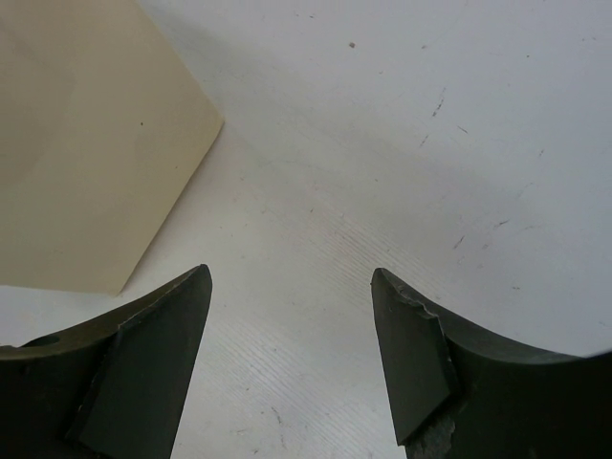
1. Which has the larger distance to the camera, point (356, 64) or point (45, 346)?
point (356, 64)
2. If you measured from the camera, how much farther would point (382, 131) be than point (419, 393) (m)? Just the number.
0.281
3. What distance is point (136, 316) from the camera at (m)? Just the number.
0.092
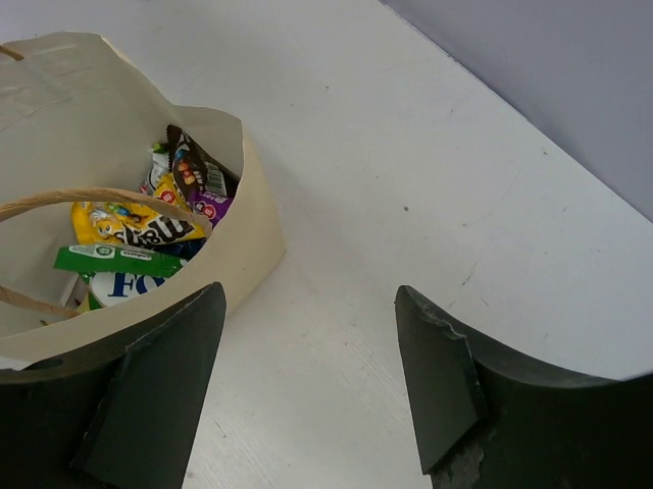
4. Which has the larger distance to the camera, point (260, 463) or point (401, 97)?
point (401, 97)
5. If you measured from the camera, how much farther would point (300, 78) be than point (14, 354) (m)? Just the number.
0.339
6. What distance is point (630, 339) from the camera at (m)? Just the number.
0.450
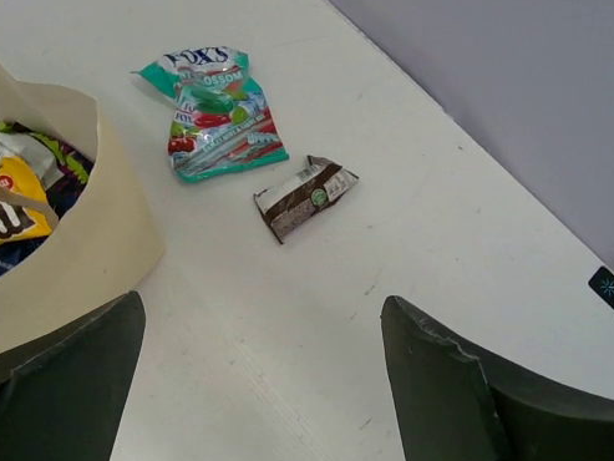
7. Which has the larger distance to the camera, point (179, 381) or point (370, 224)?
point (370, 224)
8. If you measured from the camera, how much farther would point (117, 50) be than point (59, 399) (m)? Just the number.
0.474
9. What distance is point (131, 231) from the camera at (m)? Just the number.
0.331
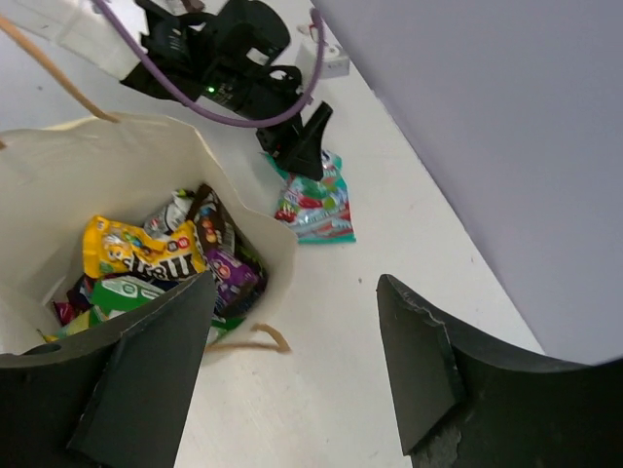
10. Which has the larger distance to the camera, point (234, 211) or point (349, 303)?
point (349, 303)
11. If you measured from the camera, how much farther would point (484, 157) be than point (241, 216) (m)? Just the number.
0.251
12. What distance is point (383, 269) from the camera at (m)? Just the number.
0.582
